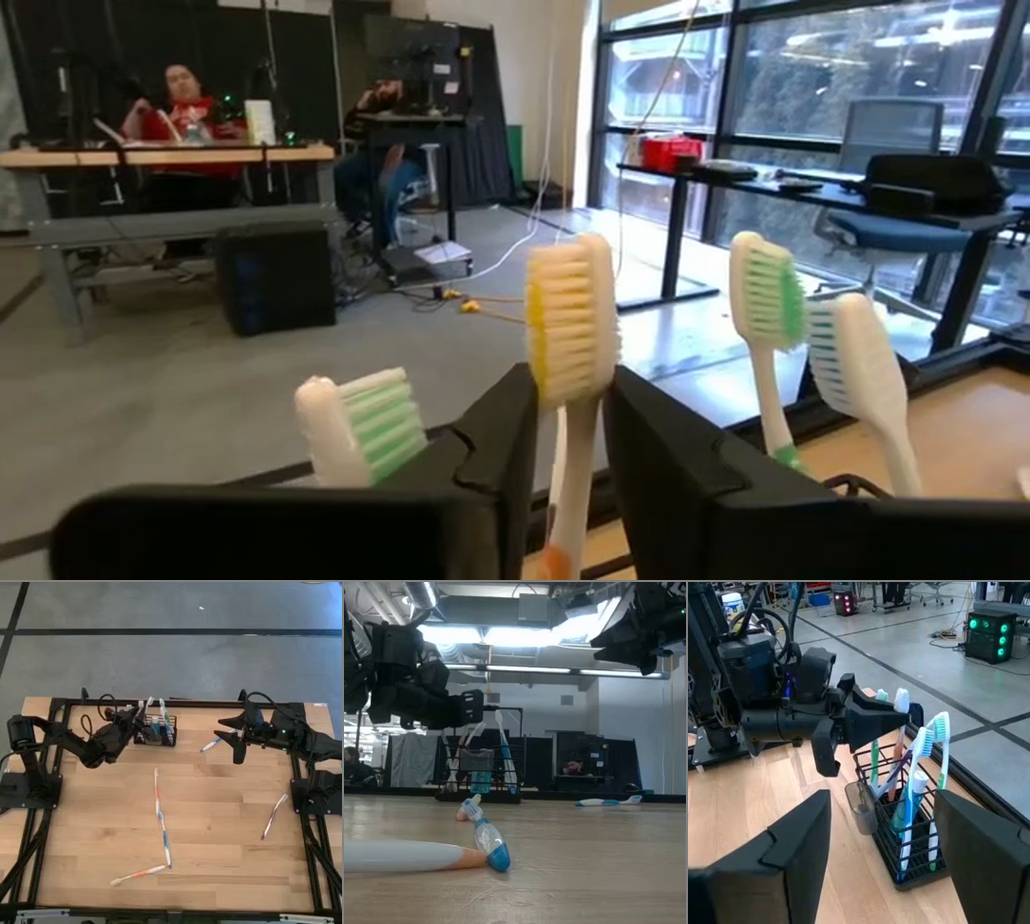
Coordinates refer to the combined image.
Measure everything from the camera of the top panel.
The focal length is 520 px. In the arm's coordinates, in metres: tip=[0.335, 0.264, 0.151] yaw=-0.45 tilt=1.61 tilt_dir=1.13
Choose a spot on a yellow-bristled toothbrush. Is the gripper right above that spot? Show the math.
Yellow-bristled toothbrush: pixel (572, 345)
Where the gripper would land: (568, 386)
Offset right in the image ≈ -0.002 m
Offset up in the image ≈ -0.010 m, after correcting for the viewing angle (in raw pixels, the point is above the landing spot)
Image right, in the arm's axes = (cos(yaw), sin(yaw)) = (cos(-0.45), sin(-0.45)) = (0.900, -0.435)
Image up, in the arm's axes = (-sin(yaw), cos(yaw)) = (0.435, 0.900)
Move = offset right × image right + offset up × image up = -0.002 × (0.900, -0.435) + (-0.010) × (0.435, 0.900) = (-0.006, -0.008) m
Goal = tip + move = (0.335, 0.264) + (-0.006, -0.008) = (0.329, 0.256) m
Length of the move = √((-0.006)² + (-0.008)²) = 0.010 m
Lined up (within 0.02 m)? 0.010 < 0.02, so yes
